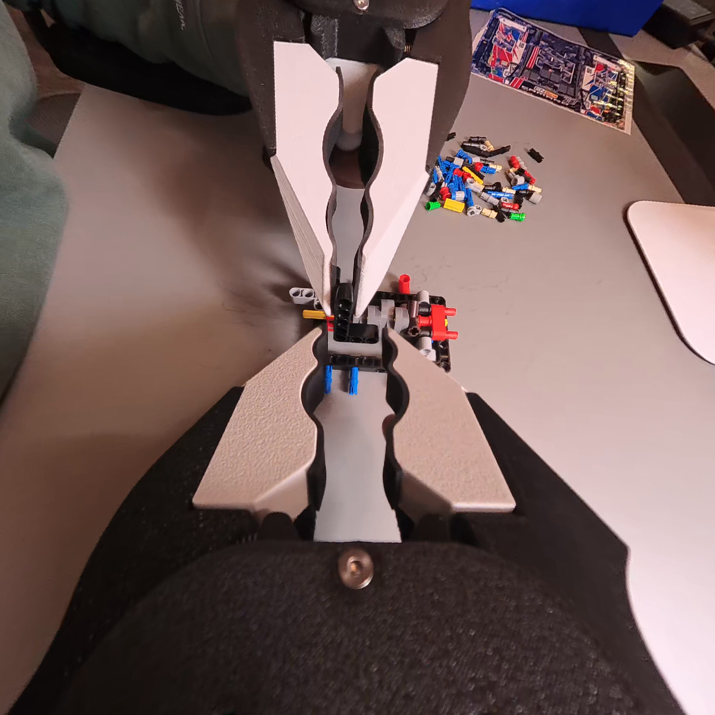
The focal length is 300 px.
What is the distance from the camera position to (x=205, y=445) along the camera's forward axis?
0.247 feet

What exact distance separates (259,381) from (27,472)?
0.15 meters

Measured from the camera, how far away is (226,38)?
0.622 feet

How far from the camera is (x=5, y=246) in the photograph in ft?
0.53

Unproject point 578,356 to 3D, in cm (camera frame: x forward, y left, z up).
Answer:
(21.6, -15.9, 0.0)

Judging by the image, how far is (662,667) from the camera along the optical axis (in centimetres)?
15.2

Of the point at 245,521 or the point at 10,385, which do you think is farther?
the point at 10,385

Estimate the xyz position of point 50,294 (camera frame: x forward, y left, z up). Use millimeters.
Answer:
(185, 190, 39)

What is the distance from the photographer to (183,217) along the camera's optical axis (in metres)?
0.22

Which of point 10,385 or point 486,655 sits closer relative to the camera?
point 486,655

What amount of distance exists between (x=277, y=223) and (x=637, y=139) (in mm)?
409

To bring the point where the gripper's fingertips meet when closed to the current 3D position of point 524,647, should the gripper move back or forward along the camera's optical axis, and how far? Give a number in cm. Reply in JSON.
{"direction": "back", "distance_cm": 11.1}

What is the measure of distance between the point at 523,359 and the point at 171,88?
0.35m

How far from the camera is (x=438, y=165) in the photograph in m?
0.27

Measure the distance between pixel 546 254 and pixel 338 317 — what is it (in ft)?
0.70

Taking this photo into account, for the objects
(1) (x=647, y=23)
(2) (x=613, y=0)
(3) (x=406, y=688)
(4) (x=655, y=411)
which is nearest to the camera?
(3) (x=406, y=688)

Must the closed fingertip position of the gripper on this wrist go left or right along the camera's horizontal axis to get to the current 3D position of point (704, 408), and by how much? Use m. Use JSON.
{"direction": "right", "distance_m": 0.246}

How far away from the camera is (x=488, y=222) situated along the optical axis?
25.5cm

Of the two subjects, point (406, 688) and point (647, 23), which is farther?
point (647, 23)

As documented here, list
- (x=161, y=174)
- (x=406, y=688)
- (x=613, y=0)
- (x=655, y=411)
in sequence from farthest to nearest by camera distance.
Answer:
(x=613, y=0), (x=161, y=174), (x=655, y=411), (x=406, y=688)

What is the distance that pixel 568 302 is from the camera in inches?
9.19

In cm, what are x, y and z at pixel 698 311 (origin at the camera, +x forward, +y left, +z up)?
(24.2, -27.5, 3.7)

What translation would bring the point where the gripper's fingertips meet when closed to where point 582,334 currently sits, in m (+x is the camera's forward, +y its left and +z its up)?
(0.071, -0.168, 0.003)

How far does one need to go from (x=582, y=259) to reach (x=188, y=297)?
0.31 m

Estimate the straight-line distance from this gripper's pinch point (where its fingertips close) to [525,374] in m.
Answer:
0.13

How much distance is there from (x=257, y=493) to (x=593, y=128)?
1.561 feet

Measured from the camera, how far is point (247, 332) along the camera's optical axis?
0.19 meters
